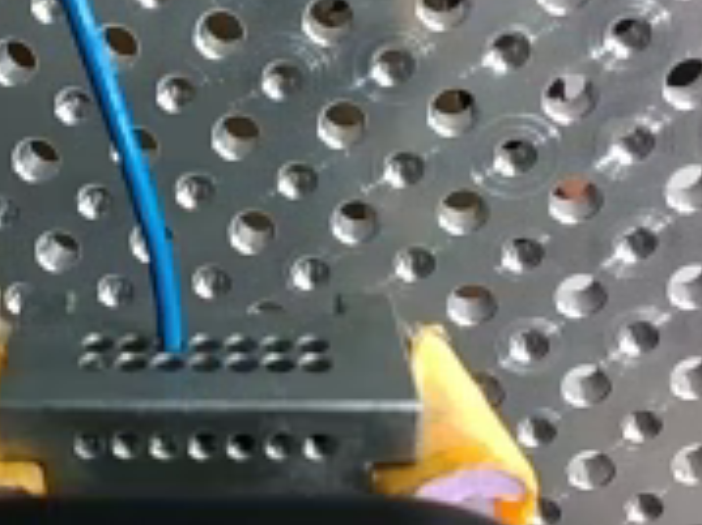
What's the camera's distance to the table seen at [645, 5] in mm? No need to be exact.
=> 210 millimetres
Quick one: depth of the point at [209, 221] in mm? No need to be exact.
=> 229 millimetres
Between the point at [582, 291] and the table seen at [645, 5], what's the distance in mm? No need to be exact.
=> 56 millimetres
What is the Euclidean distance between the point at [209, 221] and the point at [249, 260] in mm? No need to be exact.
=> 11 millimetres
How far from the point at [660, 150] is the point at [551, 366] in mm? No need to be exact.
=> 48 millimetres
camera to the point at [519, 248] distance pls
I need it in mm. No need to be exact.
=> 234 millimetres
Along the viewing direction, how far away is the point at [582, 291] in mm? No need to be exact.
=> 236 millimetres
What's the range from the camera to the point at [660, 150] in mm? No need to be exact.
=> 222 millimetres
